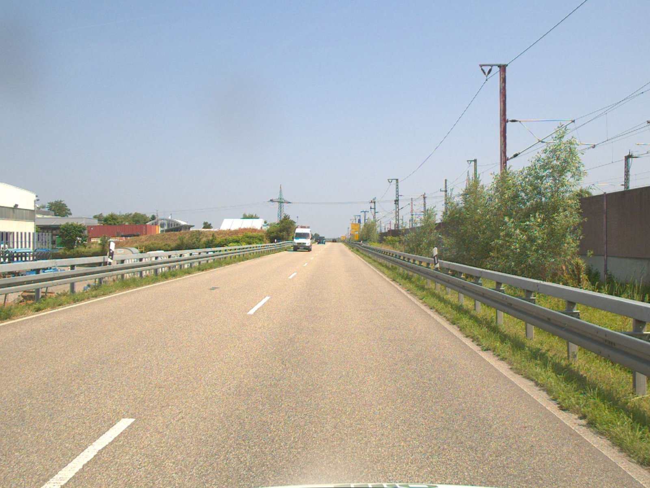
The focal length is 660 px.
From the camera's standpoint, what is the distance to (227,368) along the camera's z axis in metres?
7.67

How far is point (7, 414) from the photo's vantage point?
567 centimetres

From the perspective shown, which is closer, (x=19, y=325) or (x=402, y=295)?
(x=19, y=325)

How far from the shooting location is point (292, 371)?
299 inches

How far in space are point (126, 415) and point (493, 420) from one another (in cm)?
310

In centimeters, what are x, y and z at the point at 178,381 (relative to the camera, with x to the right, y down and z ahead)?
(-154, 138, 699)

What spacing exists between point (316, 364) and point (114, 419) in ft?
9.59

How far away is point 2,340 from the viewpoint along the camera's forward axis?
9.61 metres

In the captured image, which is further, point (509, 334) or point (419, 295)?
point (419, 295)

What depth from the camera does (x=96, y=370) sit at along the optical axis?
24.6ft

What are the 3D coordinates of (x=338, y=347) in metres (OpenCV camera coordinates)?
(0.19, 1.40, 9.35)

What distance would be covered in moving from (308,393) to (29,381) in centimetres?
295

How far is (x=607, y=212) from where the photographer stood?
78.2 ft

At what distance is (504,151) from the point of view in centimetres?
3869

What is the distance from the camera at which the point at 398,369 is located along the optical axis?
7.73m

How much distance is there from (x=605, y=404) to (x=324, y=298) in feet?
37.4

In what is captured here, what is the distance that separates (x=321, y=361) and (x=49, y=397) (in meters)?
3.13

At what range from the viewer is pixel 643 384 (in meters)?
6.68

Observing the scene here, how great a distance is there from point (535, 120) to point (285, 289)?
24863 millimetres

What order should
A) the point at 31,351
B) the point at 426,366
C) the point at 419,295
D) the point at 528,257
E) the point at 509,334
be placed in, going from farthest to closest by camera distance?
the point at 528,257 > the point at 419,295 > the point at 509,334 > the point at 31,351 > the point at 426,366

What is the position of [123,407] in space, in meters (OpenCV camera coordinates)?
(-1.77, 1.37, 5.87)

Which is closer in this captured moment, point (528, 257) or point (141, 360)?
point (141, 360)

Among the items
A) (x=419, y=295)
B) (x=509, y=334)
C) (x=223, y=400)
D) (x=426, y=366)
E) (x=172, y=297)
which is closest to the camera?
(x=223, y=400)
